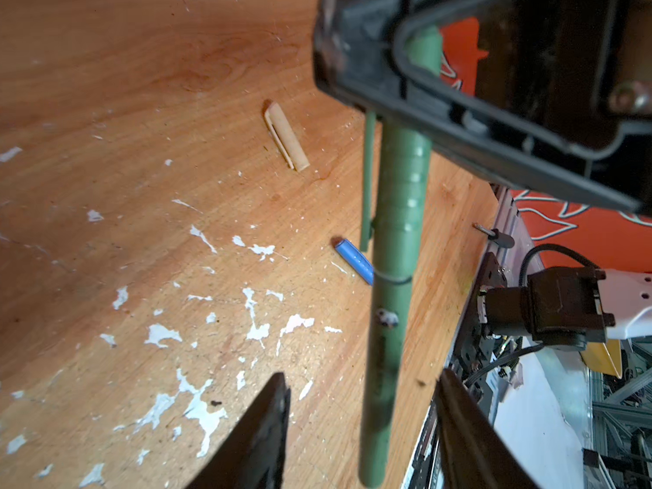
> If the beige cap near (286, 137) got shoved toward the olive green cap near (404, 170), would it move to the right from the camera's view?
yes
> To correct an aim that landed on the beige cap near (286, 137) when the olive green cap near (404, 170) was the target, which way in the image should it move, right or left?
right
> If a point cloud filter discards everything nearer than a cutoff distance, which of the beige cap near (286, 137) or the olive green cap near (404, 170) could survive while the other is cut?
the beige cap
